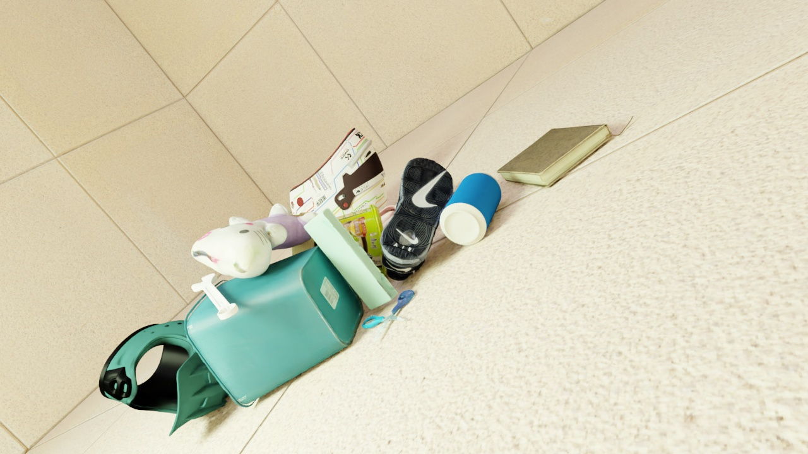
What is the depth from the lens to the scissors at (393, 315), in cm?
91.5
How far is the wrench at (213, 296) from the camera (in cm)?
95.1
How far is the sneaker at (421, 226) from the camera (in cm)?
106.1
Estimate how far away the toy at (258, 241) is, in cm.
99.6
